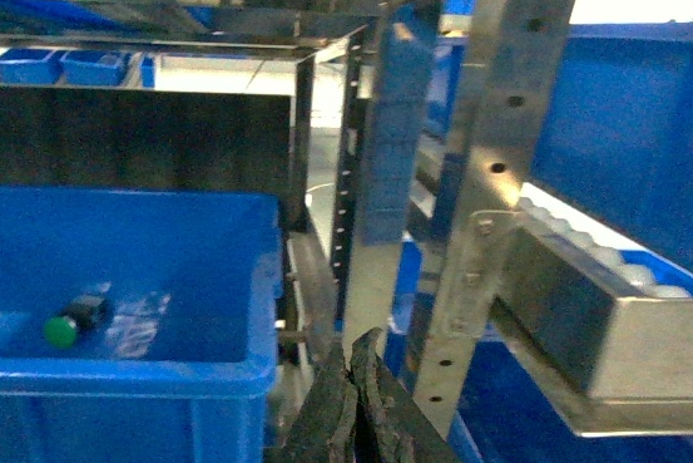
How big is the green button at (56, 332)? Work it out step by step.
Physical span ≈ 3.6 cm
Edges: (44, 332), (77, 332)
Span in pixels = 77 − 44 = 33 px
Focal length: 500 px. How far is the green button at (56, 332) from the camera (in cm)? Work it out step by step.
Depth = focal length × physical span / span in pixels = 500 × 3.6 / 33 = 54.5 cm
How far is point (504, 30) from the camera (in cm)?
31.1
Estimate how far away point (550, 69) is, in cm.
32.7
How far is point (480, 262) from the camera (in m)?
0.408
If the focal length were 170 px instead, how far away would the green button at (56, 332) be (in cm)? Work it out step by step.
Depth = focal length × physical span / span in pixels = 170 × 3.6 / 33 = 18.5 cm
